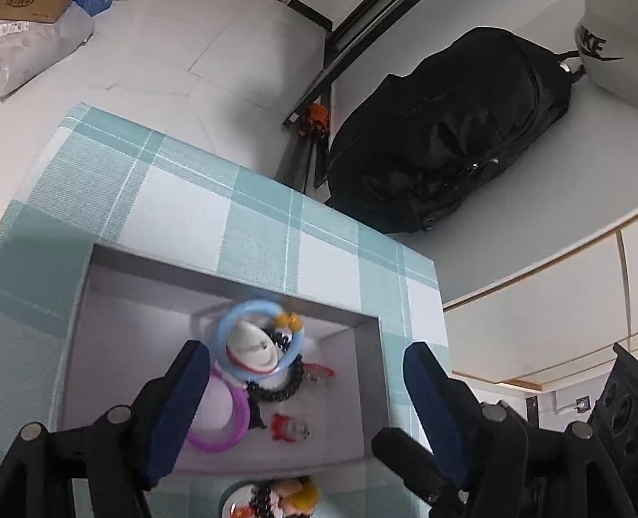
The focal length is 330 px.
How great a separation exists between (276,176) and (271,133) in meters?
0.192

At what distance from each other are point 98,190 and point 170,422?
7.32 inches

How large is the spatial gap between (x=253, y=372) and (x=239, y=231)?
117 millimetres

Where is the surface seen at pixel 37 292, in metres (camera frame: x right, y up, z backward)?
(-0.161, -0.019, -0.138)

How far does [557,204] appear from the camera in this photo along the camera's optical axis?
0.377 metres

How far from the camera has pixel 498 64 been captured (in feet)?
1.182

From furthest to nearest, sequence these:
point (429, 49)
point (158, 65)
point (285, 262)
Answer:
point (158, 65) → point (429, 49) → point (285, 262)

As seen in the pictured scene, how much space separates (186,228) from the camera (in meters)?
0.227

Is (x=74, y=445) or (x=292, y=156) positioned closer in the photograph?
(x=74, y=445)

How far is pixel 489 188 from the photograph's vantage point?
1.611ft

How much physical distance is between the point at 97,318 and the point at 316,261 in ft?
0.621

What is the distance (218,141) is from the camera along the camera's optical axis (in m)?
0.873

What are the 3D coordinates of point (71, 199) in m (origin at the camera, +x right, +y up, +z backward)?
(-0.164, 0.041, -0.172)

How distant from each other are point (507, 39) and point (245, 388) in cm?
55.7

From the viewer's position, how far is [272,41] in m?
1.366

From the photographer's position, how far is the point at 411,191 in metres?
0.486

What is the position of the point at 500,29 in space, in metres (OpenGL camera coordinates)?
(0.294, 0.367, -0.374)

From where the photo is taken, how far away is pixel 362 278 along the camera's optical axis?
326 millimetres

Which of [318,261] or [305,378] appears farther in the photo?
[318,261]

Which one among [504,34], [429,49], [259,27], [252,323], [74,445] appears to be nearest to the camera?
[74,445]

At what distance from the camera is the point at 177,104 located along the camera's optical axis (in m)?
0.830

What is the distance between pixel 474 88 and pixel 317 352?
0.405m

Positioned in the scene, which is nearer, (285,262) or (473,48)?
(285,262)
